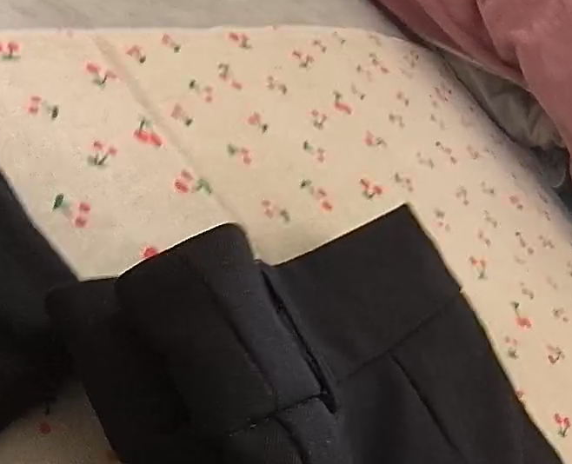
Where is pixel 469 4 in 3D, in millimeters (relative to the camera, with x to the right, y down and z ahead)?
(149, -196, 509)

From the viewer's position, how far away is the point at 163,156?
25.5 centimetres

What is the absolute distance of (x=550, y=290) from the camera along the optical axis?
15.51 inches

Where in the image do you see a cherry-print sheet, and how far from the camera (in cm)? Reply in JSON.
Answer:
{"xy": [272, 117], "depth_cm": 33.0}

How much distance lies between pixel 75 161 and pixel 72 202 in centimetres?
1.9

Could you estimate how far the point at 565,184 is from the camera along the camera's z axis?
0.567m

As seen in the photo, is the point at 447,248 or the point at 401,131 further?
the point at 401,131

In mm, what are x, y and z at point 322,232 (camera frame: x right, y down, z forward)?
(16, 0, 289)

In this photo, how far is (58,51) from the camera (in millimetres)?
259

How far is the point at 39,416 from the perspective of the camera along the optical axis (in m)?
0.157

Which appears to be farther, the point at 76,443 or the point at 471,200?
the point at 471,200

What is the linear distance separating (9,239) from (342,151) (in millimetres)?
218

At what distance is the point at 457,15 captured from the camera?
51.9cm

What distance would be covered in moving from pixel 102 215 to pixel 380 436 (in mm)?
117

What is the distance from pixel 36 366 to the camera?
15.3 cm

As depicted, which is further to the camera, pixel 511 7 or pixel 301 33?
pixel 511 7

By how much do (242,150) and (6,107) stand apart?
111mm

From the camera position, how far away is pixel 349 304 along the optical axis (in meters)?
0.202
